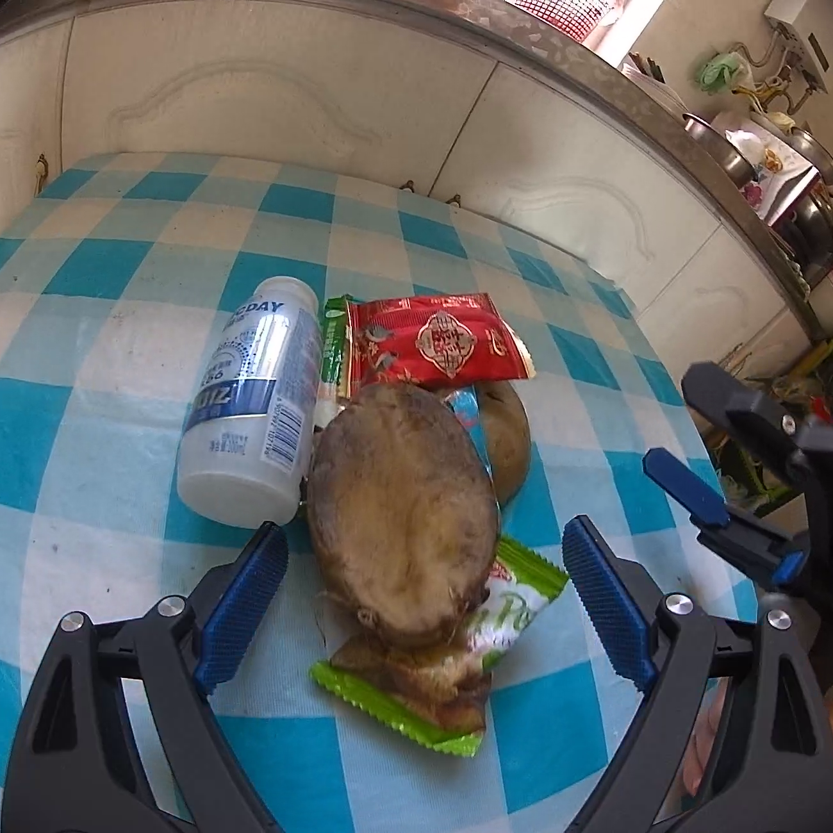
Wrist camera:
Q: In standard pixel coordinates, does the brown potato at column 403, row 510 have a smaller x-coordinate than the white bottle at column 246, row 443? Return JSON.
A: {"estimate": "no"}
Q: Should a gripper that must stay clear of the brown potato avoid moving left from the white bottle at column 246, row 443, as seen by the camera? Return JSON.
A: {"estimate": "no"}
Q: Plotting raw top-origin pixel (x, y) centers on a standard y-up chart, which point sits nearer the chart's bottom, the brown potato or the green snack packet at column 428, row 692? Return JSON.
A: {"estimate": "the brown potato"}
